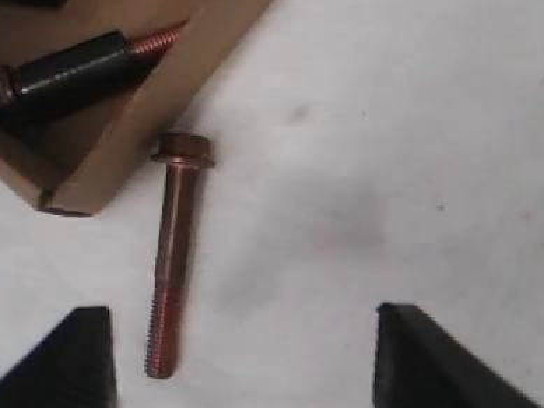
How far back from the lens is the surface at column 24, row 316 (inches)? Answer: 8.6 inches.
Please report the distance between the lens and the bolt at column 172, row 263. Use inches. Answer: 8.5 inches.
What distance separates the cardboard box at column 137, row 127 from the camera (inches)? Answer: 7.8 inches.
Estimate how far from the lens the surface at column 76, row 241 is. Use inches. Answer: 8.7 inches.
Find the depth of the surface at column 424, row 67. Use inches. Answer: 8.9 inches.
Need depth of the surface at column 146, row 146 from the camera. Use inches. Answer: 8.5 inches.
Range to the surface at column 151, row 405 (inches)? Answer: 8.6 inches.
Estimate, in the real 3D scene, the distance from the bolt at column 172, row 263 to the surface at column 24, row 316. Use inches. Answer: 2.0 inches.
